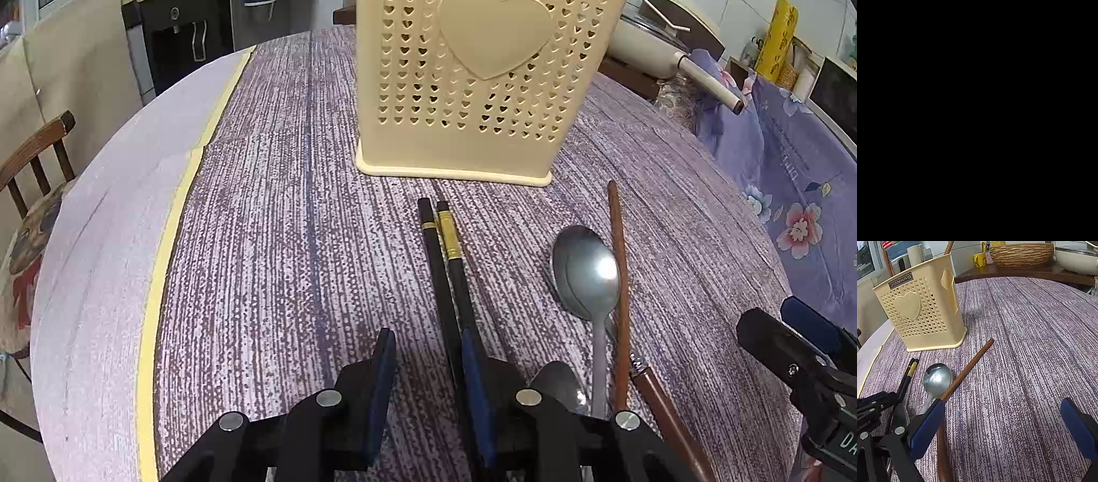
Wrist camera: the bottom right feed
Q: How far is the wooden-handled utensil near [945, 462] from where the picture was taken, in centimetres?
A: Depth: 12.3cm.
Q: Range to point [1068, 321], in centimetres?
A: 23.5cm, roughly.
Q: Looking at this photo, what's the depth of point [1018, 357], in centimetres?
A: Close to 20.6cm.
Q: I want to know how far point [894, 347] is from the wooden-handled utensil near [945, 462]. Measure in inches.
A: Estimated: 11.8in.
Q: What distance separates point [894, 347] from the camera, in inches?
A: Looks like 12.8in.
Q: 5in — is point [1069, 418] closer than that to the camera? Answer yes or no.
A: yes
